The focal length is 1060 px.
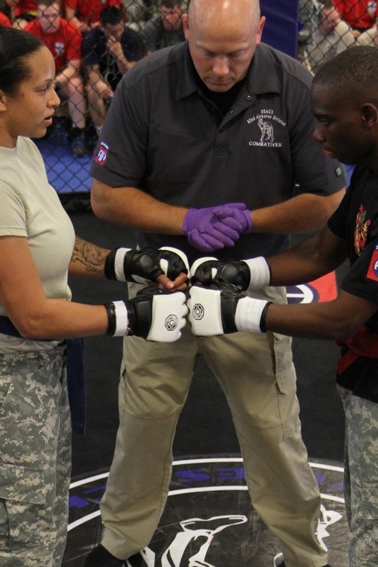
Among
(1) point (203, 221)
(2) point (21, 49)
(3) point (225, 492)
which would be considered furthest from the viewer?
(3) point (225, 492)

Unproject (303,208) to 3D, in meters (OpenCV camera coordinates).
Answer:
(0.28, -0.18, 2.61)

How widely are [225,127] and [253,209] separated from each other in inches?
8.5

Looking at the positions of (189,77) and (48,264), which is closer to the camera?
(48,264)

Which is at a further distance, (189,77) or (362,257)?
(189,77)

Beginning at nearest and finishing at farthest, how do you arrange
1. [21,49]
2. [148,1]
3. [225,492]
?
[21,49]
[225,492]
[148,1]

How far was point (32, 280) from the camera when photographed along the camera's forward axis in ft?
6.77

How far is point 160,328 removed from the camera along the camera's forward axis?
2230mm

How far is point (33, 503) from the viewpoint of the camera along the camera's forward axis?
7.44ft

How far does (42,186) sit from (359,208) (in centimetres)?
65

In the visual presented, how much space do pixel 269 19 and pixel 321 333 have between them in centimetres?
205

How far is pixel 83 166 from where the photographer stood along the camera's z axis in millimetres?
6320

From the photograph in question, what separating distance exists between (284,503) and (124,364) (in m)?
0.55

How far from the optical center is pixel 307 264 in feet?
8.12

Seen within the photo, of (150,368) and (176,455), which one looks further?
(176,455)

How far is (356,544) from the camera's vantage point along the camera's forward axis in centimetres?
229

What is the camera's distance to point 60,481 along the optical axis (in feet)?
8.12

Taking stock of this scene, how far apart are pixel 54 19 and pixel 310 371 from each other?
10.4 feet

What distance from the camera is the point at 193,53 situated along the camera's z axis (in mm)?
2507

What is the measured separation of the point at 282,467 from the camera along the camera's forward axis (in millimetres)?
2720

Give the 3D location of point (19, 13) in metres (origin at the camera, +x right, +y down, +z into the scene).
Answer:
(-1.05, -1.67, 6.64)

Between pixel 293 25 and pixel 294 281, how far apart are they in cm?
167

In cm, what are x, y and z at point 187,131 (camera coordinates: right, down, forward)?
(0, -37, 261)
